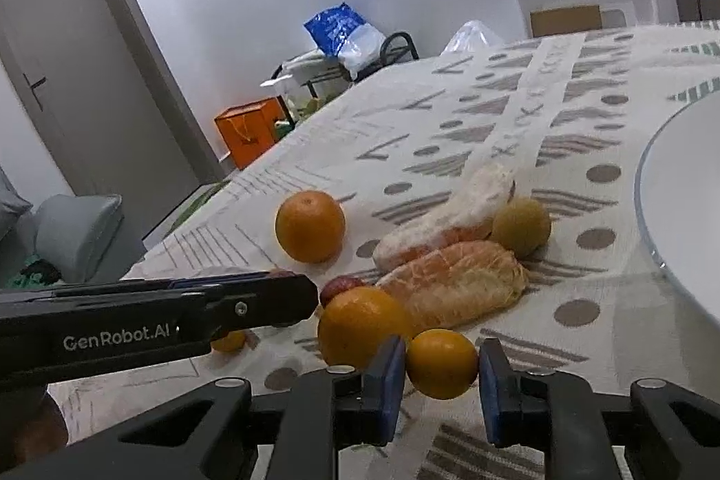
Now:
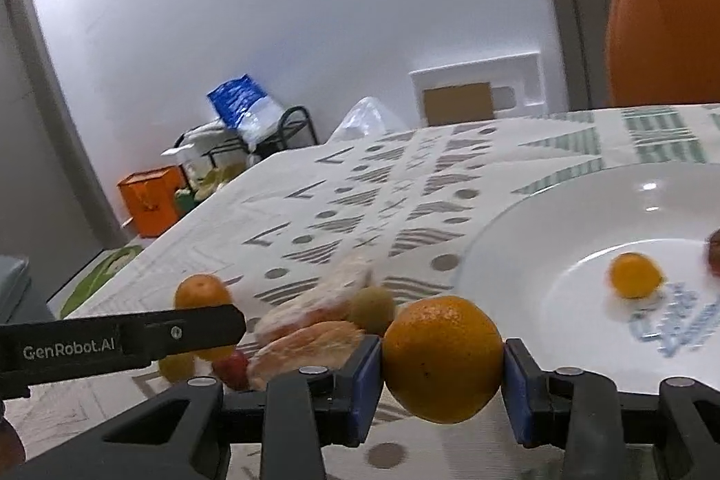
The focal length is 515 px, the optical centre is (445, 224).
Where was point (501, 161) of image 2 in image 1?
[647, 66]
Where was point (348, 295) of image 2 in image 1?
[492, 210]
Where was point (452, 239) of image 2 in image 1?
[607, 147]
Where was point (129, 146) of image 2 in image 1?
[223, 82]
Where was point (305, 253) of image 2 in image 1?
[431, 165]
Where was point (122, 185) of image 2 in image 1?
[219, 120]
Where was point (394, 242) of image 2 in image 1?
[539, 150]
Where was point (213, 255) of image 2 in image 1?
[319, 172]
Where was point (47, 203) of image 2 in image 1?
[141, 142]
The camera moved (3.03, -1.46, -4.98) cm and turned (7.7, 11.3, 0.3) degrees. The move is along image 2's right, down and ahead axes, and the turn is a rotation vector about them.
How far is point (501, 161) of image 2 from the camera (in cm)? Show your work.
In image 1: (647, 66)
Lens distortion: too large to triangulate
Estimated depth: about 44.0 cm
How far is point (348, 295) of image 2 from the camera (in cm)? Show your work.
In image 1: (492, 210)
Lens distortion: small
Corrected for the turn = (492, 210) rotated by (-7.7, -11.3, -0.3) degrees = (390, 280)
Shift in x = 390 - 348 = 42 px
Pixels from centre = 390 - 445 = -55 px
Depth = (focal length * move right - pixels from centre * move ahead) / shift = (515 * 3.03 - (-55) * (-4.98)) / 42 = (1560.45 - 273.9) / 42 = 1286.55 / 42 = 30.6 cm
